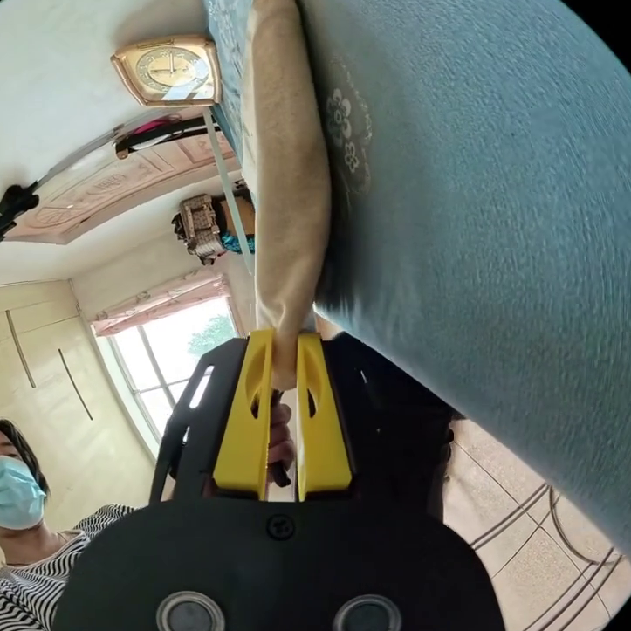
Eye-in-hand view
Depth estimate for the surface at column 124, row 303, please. 3.02 m
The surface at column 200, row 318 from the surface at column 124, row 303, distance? 1.26 m
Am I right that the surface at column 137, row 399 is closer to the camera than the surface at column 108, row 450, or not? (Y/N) N
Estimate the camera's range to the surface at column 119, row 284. 2.95 m
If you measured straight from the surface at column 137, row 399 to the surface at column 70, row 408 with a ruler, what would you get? 1.50 m
